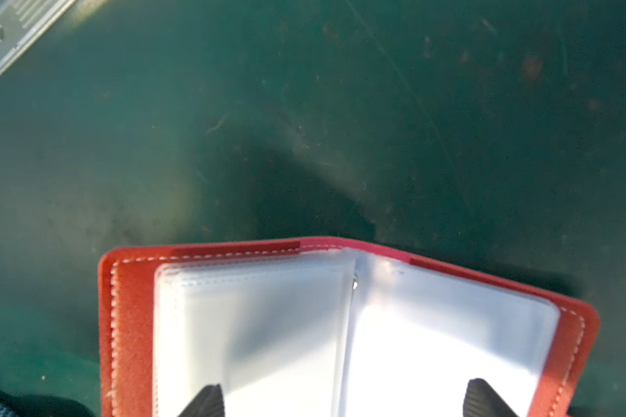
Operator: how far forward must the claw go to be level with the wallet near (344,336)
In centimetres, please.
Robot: 2.1
